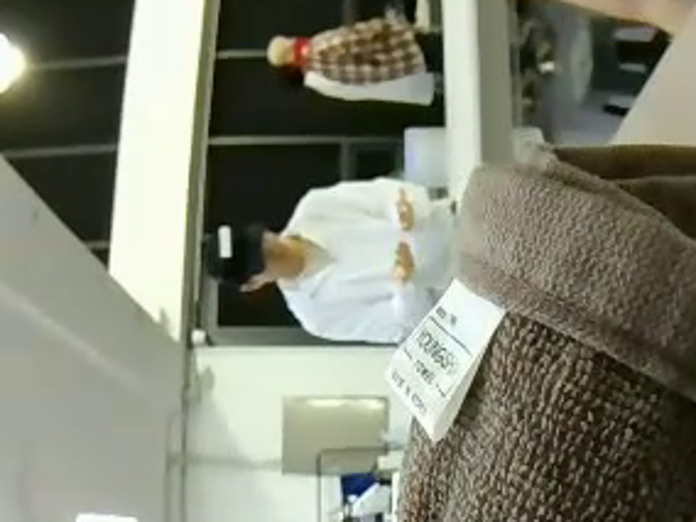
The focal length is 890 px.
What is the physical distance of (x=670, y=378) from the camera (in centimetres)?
10.6

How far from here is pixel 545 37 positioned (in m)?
3.464

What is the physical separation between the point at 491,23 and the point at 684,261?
2195mm

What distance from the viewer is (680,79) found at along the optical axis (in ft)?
2.032

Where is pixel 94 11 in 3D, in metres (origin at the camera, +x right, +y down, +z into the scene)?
(-1.773, -1.764, 5.948)

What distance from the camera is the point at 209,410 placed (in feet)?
18.007

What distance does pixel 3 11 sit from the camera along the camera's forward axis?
5899 millimetres

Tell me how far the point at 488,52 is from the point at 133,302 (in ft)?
12.070

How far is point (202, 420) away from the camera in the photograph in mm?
5477

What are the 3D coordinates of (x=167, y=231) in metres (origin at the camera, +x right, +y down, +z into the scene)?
(-1.152, -0.201, 5.666)

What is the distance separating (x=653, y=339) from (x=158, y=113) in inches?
235.63

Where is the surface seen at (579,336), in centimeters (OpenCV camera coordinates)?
(2.9, 0.9, 11.0)

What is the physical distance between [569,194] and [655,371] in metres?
0.026

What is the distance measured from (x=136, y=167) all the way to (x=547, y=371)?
19.273 ft

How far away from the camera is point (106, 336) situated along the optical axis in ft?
15.819

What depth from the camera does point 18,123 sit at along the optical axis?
228.56 inches

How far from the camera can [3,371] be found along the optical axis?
3504 millimetres

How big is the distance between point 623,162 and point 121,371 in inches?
202.50
